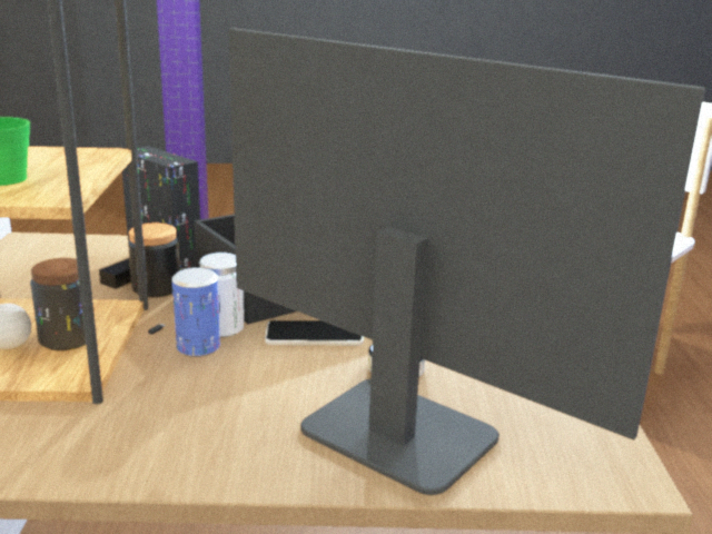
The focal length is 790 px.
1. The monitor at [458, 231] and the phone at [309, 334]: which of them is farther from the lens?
The phone.
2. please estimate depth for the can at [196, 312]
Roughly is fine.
About 117 cm.
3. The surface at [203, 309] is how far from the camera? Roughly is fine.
About 117 cm.
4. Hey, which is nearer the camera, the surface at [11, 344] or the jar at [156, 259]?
The surface at [11, 344].
